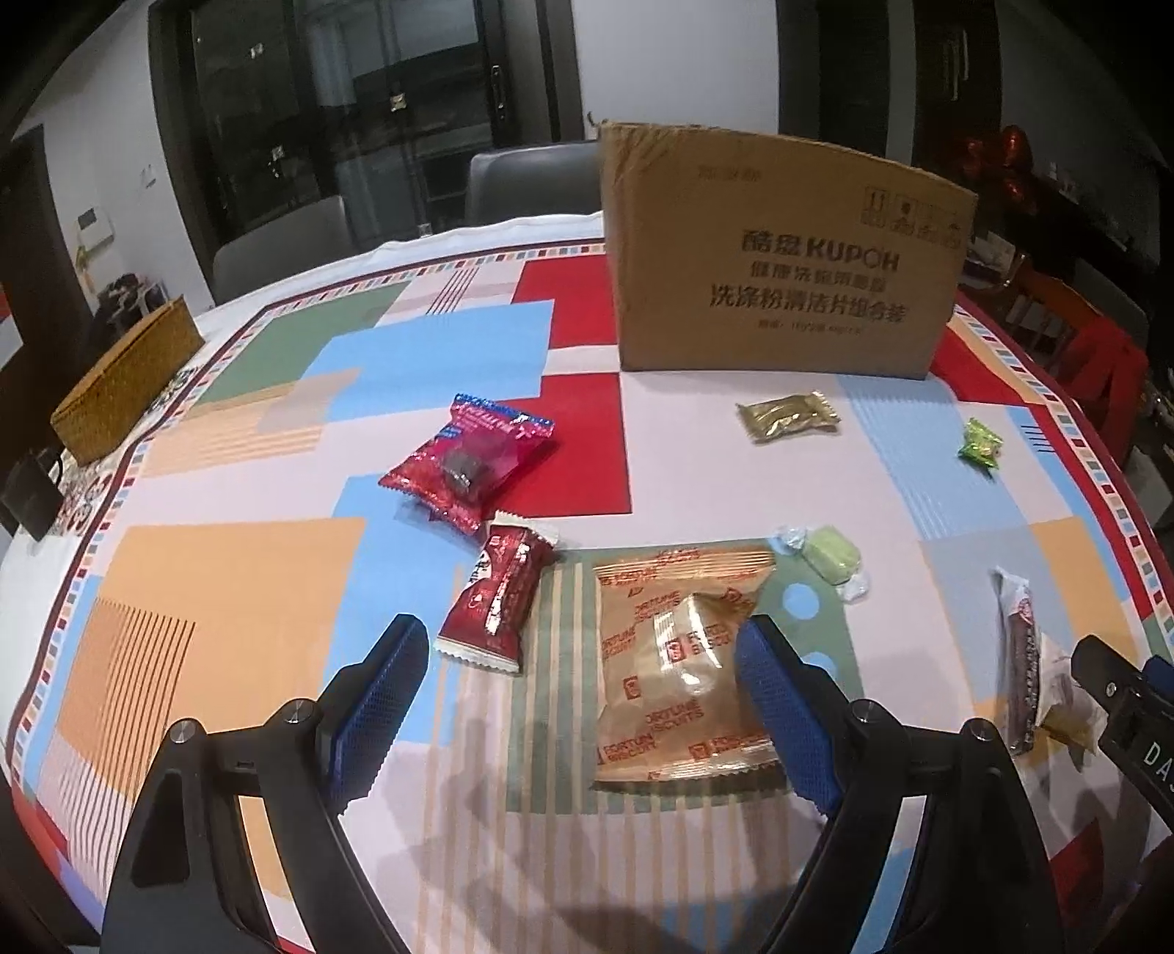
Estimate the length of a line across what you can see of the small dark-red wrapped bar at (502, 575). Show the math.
Physical size: about 5.8 cm
Opposite edges: (476, 665), (517, 525)
Size in the image = sqrt((517 - 476)^2 + (665 - 525)^2) = 146 px
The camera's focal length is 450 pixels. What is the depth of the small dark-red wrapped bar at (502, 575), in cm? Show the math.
Distance = focal length * physical size / size in the image = 450 * 5.8 / 146 = 17.9 cm
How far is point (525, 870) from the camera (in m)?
0.110
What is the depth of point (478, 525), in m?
0.193
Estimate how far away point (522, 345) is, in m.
0.313
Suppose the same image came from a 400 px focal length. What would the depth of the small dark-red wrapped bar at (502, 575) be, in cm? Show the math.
Distance = focal length * physical size / size in the image = 400 * 5.8 / 146 = 15.9 cm
